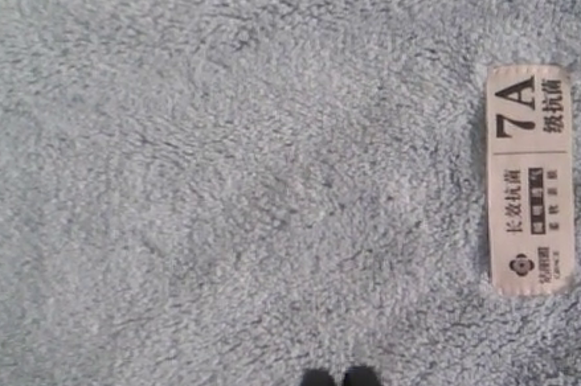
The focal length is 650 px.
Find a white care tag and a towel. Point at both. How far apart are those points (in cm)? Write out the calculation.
White care tag: pixel (528, 103), depth: about 16.6 cm
Towel: pixel (203, 164), depth: about 17.4 cm
Difference in the image plane: about 8.5 cm
Depth difference = 17.4 - 16.6 = 0.8 cm
Distance = sqrt(difference in the image plane^2 + depth difference^2) = sqrt(8.5^2 + 0.8^2) = 8.5 cm
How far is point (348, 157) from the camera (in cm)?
16.9
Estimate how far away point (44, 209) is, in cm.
17.7
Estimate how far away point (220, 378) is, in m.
0.17
